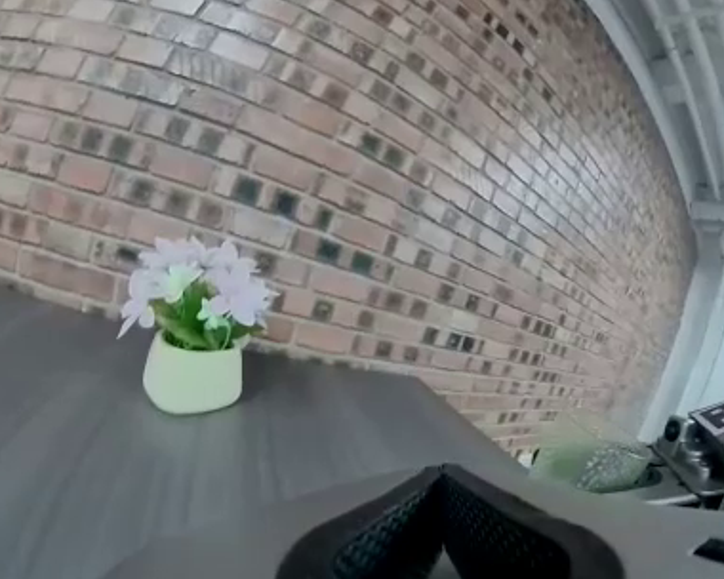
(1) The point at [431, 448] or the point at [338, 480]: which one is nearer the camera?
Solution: point at [338, 480]
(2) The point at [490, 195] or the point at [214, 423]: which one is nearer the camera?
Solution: point at [214, 423]
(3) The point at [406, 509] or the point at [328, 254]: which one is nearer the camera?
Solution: point at [406, 509]
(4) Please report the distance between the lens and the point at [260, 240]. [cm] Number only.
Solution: 57.9
